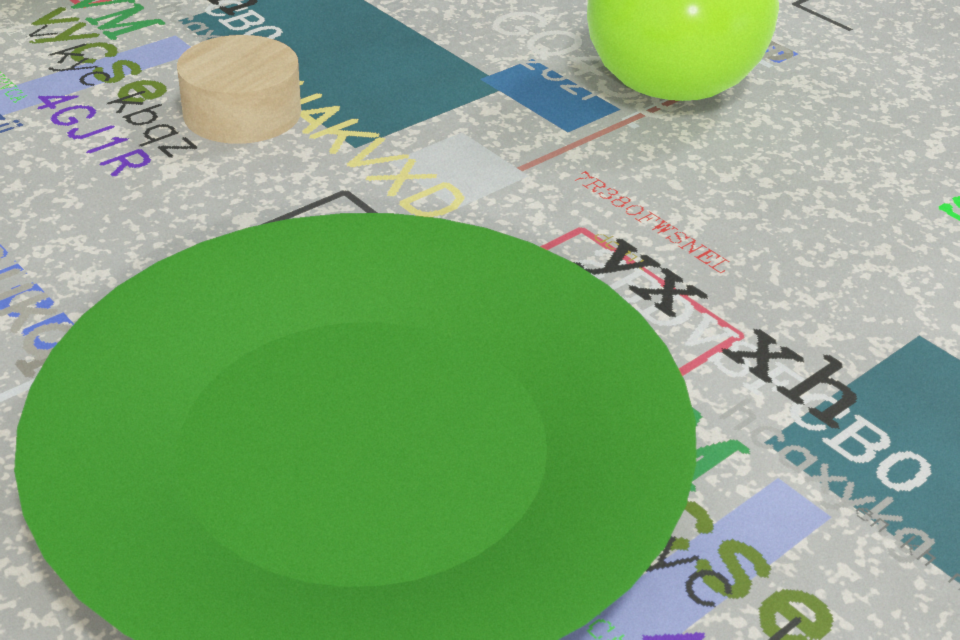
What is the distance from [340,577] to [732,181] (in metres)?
0.22

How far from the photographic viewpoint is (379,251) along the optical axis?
0.38 m

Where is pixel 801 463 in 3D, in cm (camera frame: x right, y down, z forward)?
(8.6, 3.8, 33.7)

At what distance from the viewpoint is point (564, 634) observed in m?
0.27

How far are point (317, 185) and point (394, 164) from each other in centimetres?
2.9

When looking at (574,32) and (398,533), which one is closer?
(398,533)

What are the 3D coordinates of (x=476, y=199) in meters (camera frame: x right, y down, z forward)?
(-0.001, -0.041, 0.426)

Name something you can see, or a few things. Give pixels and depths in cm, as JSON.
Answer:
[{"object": "cylinder", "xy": [239, 88], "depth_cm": 43.7}]

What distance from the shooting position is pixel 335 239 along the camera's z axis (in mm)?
381

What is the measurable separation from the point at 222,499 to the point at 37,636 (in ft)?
0.17

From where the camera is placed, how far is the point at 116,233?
40.4 cm

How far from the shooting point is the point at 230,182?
42.8cm

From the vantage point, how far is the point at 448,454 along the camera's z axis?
32.9cm

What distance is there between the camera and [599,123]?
46.8 cm

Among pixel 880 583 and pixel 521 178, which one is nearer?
pixel 880 583

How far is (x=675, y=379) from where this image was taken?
0.34m

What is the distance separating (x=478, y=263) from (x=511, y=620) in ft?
0.43

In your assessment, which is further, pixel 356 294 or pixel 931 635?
pixel 356 294
